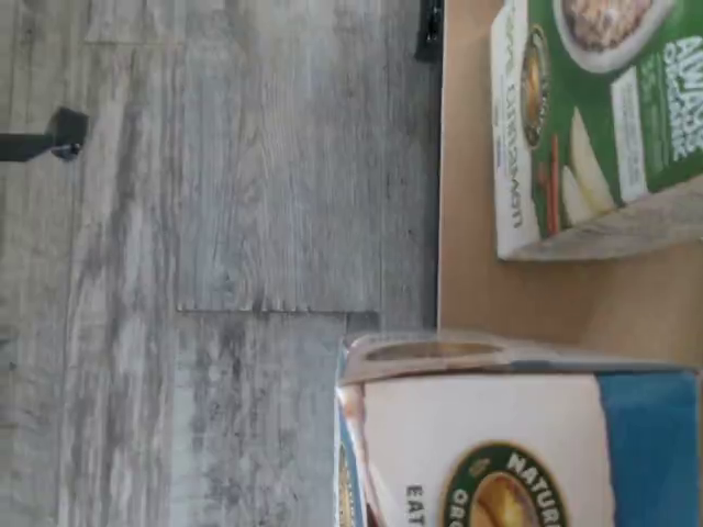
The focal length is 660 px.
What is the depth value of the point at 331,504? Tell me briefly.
Close to 42 centimeters.
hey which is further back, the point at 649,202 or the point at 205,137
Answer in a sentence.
The point at 205,137 is the more distant one.
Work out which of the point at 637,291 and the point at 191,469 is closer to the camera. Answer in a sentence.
The point at 637,291 is nearer the lens.
